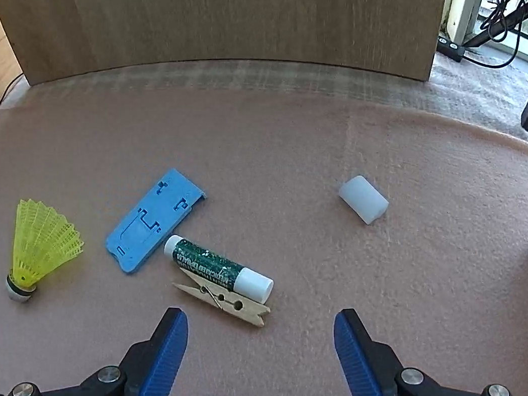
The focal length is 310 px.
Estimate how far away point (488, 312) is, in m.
0.156
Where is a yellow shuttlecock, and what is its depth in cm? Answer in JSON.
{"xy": [40, 252], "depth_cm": 18.7}
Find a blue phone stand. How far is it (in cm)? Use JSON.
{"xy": [153, 228], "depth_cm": 20.5}
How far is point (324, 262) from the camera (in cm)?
18.6
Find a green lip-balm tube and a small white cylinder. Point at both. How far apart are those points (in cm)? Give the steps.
Green lip-balm tube: at (219, 267), depth ≈ 17.8 cm
Small white cylinder: at (364, 199), depth ≈ 18.8 cm
Difference across the image ≈ 9.8 cm
Depth difference = 18.8 - 17.8 = 1.0 cm
Straight-line distance = √(difference across the image² + depth difference²) = √(9.8² + 1.0²) = 9.9 cm
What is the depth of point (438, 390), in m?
0.065
